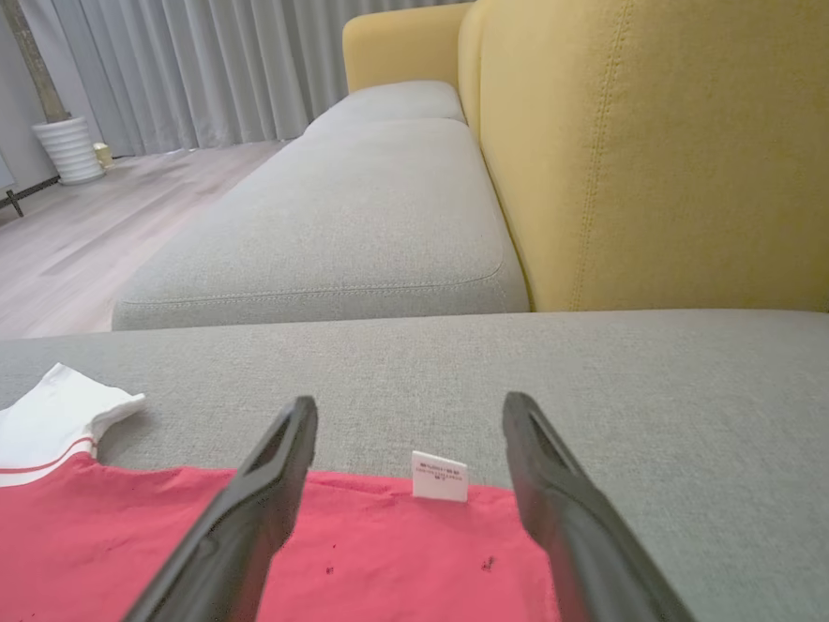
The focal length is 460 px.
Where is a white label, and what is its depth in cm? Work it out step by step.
Position in the image: (440, 477)
Endpoints: (412, 474), (468, 479)
Apparent size = √((468 - 412)² + (479 - 474)²) = 56 px
Real size ≈ 2.7 cm
Distance = focal length · real size / apparent size = 460 · 2.7 / 56 = 22.2 cm
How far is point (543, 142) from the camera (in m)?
0.53
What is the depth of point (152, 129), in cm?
346.6
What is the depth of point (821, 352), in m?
0.33
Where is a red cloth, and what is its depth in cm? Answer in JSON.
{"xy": [402, 579], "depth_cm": 19.9}
